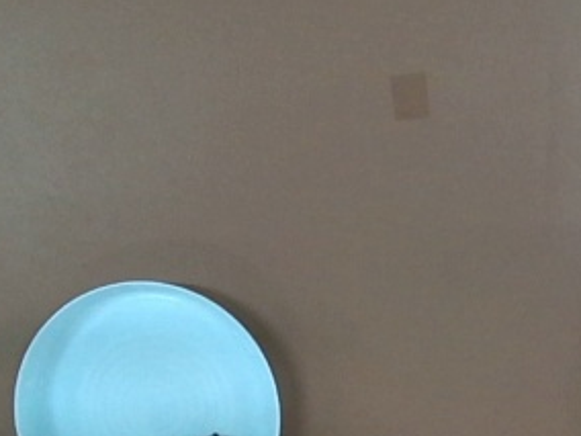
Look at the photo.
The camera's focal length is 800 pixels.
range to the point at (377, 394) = 54 centimetres.
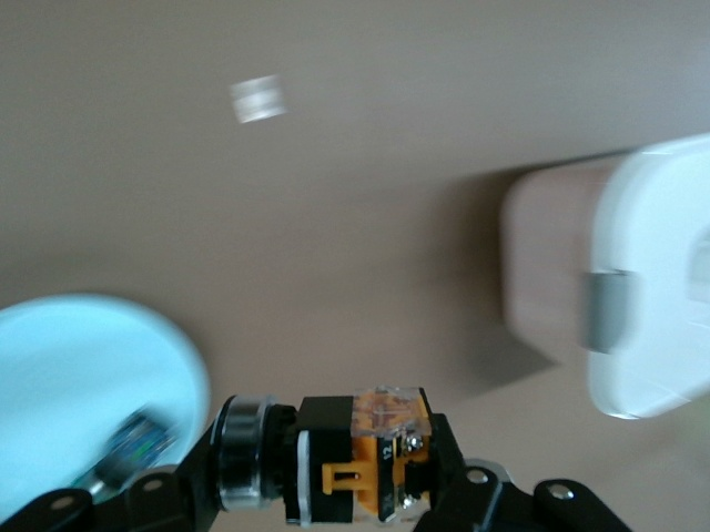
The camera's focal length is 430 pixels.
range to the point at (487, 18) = 40 centimetres.
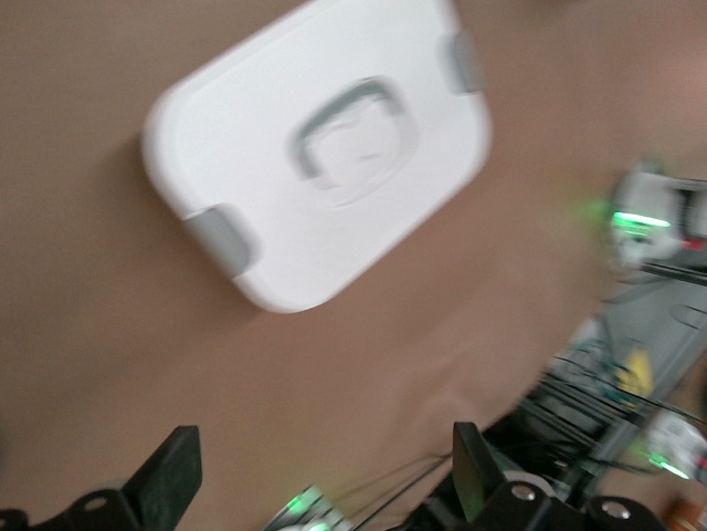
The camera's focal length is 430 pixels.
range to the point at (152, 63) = 45 centimetres.
